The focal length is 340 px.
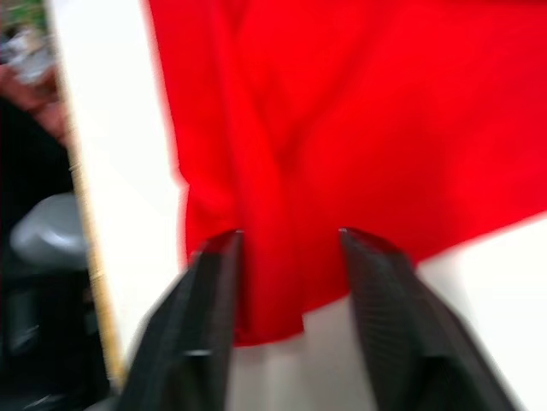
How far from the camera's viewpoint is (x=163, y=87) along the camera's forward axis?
161mm

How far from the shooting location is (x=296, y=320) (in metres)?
0.089

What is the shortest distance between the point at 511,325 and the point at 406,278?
0.107 feet

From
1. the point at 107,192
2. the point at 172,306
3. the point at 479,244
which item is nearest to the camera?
the point at 172,306

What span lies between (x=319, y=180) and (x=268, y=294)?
3.8 centimetres

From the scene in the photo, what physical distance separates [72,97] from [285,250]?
0.202 metres

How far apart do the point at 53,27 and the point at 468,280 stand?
35.3 cm

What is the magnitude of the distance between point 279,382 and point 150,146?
118 millimetres

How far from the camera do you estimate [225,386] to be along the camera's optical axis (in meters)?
0.069

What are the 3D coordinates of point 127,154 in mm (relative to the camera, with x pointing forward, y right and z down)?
(165, -73, -24)

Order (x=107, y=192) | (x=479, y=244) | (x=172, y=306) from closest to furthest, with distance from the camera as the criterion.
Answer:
1. (x=172, y=306)
2. (x=479, y=244)
3. (x=107, y=192)

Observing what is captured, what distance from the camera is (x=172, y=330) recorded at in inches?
2.43

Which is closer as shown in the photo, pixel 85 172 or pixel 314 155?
pixel 314 155

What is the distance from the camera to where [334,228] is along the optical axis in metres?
0.097

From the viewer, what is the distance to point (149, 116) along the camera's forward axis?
169 mm

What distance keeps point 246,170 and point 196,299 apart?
0.164 feet

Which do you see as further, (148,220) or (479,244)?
(148,220)

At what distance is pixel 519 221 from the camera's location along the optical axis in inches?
3.38

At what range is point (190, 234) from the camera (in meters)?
0.118

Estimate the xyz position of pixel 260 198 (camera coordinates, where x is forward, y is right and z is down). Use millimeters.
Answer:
(100, -4, -1)

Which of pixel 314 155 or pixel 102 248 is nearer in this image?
pixel 314 155

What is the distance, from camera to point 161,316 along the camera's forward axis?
6.5 centimetres

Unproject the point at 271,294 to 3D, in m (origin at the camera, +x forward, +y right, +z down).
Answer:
(0.089, -0.001, 0.024)
